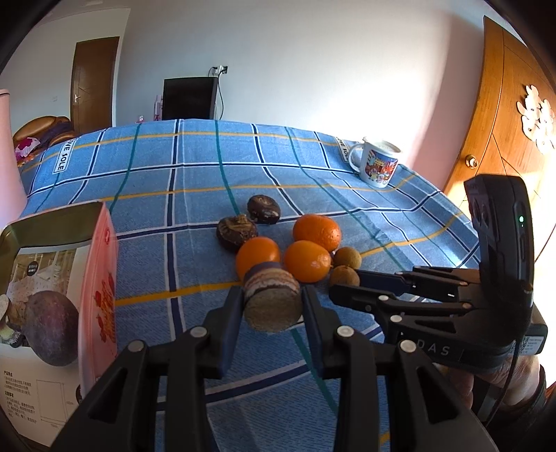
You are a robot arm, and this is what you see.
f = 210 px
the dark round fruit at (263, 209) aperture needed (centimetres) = 3.6
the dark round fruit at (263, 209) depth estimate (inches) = 8.8
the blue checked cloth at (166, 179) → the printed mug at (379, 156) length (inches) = 15.9
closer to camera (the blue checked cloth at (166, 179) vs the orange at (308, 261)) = orange
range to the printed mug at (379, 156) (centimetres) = 38.4
